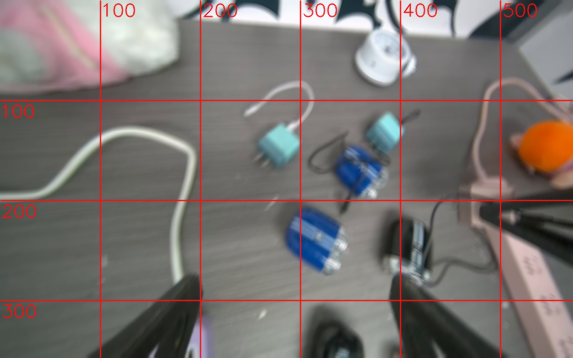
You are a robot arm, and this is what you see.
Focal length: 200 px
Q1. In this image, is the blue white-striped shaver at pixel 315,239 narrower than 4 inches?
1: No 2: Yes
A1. 2

